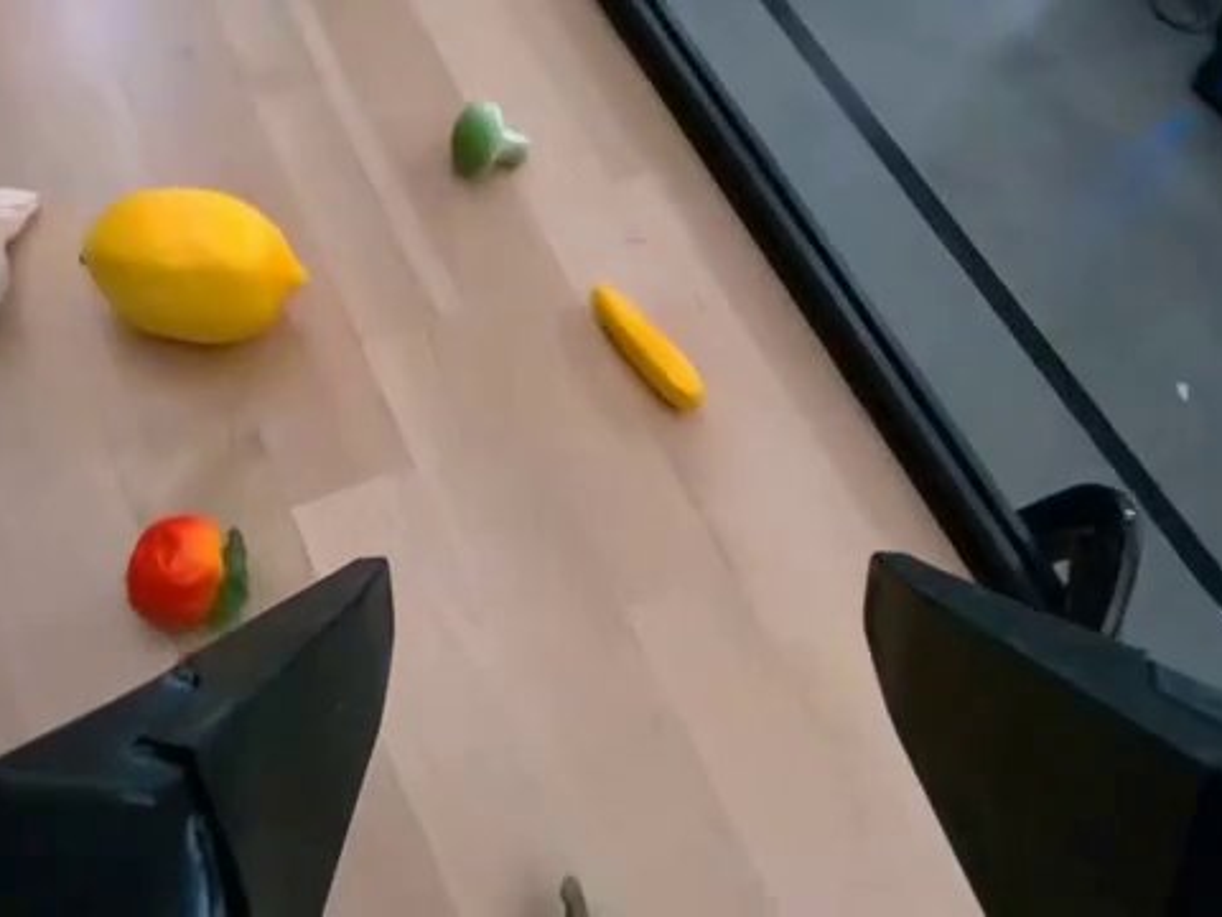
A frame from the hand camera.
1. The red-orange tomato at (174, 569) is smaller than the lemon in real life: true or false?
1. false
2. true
2
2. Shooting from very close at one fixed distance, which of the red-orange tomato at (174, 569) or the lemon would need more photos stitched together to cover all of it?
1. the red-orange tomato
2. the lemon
2
